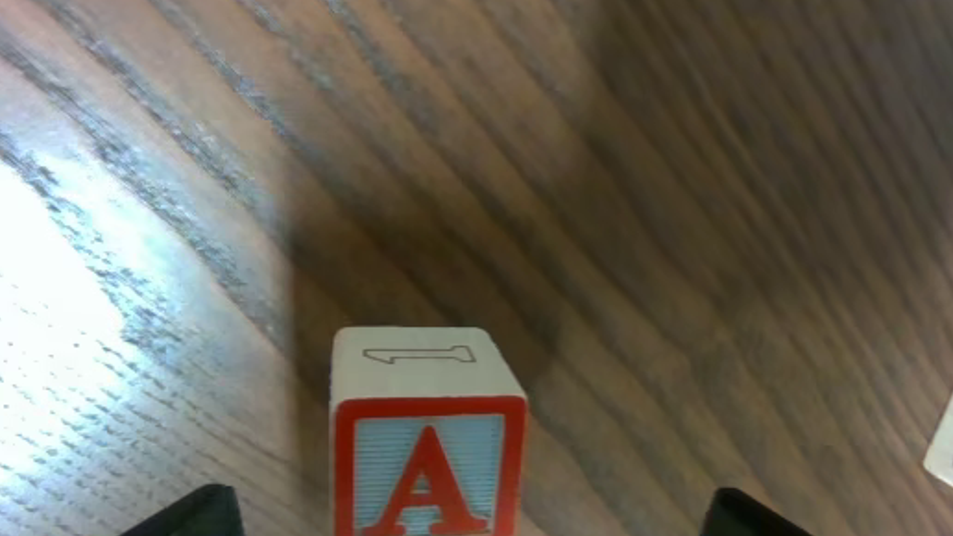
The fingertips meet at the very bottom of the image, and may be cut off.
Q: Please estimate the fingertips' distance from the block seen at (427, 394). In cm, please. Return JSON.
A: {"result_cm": 2.2}
